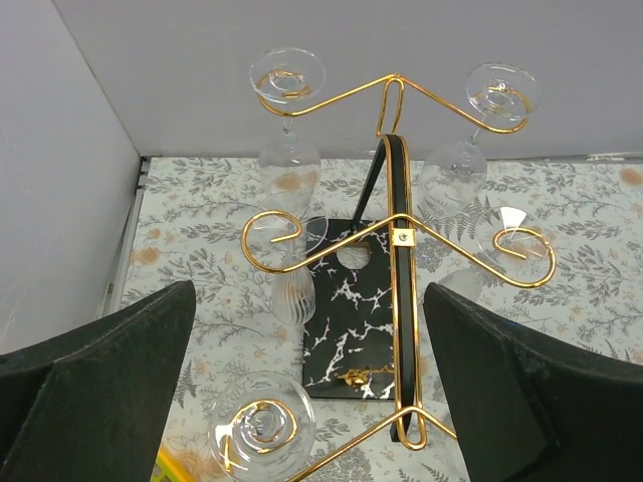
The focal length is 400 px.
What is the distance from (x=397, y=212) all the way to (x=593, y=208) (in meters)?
0.53

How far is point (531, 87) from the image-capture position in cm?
36.2

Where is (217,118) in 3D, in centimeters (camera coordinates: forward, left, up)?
(61.9, 15.1, 19.8)

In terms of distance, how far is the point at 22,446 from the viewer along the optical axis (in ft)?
0.21

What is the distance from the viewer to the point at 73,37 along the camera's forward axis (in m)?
0.49

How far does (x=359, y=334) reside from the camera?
0.53m

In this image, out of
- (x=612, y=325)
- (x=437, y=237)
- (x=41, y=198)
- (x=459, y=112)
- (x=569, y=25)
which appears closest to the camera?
(x=437, y=237)

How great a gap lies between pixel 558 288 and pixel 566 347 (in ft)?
1.96

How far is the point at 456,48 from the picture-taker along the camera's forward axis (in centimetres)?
52.3

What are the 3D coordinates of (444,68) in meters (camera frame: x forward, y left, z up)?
(0.552, -0.185, 0.248)

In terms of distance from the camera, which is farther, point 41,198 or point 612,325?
point 612,325

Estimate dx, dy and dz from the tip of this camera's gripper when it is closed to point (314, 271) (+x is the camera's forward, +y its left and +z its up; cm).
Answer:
(42.4, -0.3, -2.1)

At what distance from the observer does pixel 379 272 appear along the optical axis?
57.5 cm

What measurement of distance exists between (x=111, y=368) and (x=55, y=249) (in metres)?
0.48

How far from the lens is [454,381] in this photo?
11.9 cm

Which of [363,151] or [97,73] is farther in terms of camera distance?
[363,151]

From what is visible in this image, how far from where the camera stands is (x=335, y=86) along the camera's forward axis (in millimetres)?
572

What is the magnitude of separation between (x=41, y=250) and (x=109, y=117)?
0.774 ft

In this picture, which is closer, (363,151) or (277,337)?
(277,337)

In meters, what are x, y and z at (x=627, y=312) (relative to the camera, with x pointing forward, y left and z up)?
(0.580, -0.468, -0.102)

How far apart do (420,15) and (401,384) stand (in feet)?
1.44

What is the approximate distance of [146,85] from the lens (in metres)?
0.56

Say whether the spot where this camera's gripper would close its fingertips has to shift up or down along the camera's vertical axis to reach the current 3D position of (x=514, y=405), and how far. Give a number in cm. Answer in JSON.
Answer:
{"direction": "down", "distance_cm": 1.7}

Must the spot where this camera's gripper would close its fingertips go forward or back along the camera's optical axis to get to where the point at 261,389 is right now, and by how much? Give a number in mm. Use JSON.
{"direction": "forward", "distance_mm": 122}

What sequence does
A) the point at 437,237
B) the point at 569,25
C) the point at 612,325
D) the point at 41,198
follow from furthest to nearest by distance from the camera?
the point at 612,325 > the point at 569,25 > the point at 41,198 > the point at 437,237

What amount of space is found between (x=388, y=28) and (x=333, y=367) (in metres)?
0.44

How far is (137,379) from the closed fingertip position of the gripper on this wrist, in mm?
68
